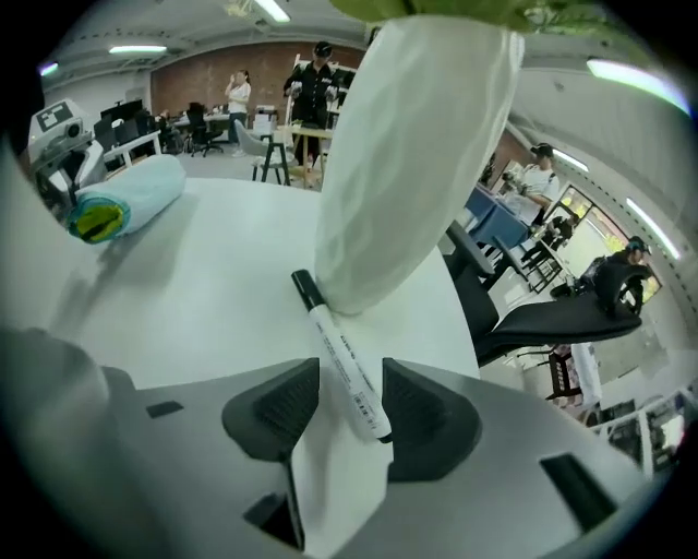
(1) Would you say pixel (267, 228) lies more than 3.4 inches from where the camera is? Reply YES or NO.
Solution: YES
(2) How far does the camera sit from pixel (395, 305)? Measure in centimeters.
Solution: approx. 16.1 centimeters
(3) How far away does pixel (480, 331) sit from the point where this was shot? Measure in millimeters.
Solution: approx. 605 millimeters
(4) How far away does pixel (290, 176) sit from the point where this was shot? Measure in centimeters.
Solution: approx. 138.1 centimeters
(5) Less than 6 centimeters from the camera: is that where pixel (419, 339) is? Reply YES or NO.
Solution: NO
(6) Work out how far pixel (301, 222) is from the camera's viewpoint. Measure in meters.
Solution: approx. 0.207 meters
